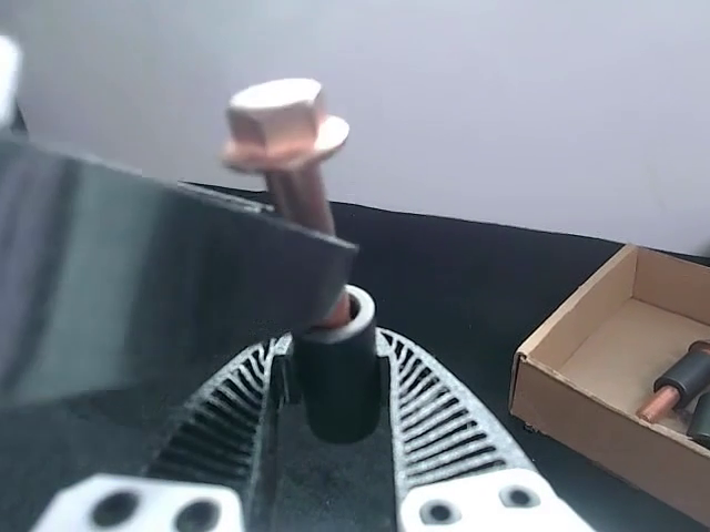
distance camera to the black sleeve at pixel column 338, row 371: 11.2 centimetres
distance the point at column 418, row 413 to the black sleeve at pixel column 338, row 371: 2.1 centimetres
depth diff the point at column 468, row 98 - the point at column 551, row 468: 17.7 centimetres
the point at column 219, row 20/the bolt at pixel column 286, row 145 farther from lens: The point at column 219, row 20
camera range to the point at column 80, row 52: 53.8 centimetres
real distance the bolt at pixel column 286, row 145 to the point at column 80, row 52: 57.6 centimetres
